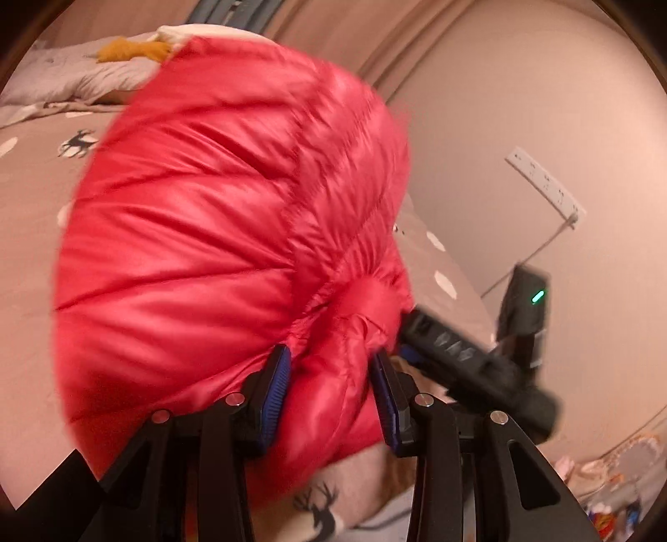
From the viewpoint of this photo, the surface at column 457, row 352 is 10.9 centimetres away.
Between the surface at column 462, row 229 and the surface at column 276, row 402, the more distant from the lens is the surface at column 462, row 229.
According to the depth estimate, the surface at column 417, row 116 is 111.8 centimetres from the camera.
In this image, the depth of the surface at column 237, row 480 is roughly 4.7 centimetres.
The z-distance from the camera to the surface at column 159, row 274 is 7.4 centimetres.
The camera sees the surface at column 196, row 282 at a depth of 8.3 centimetres.
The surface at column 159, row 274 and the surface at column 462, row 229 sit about 111.8 centimetres from each other.
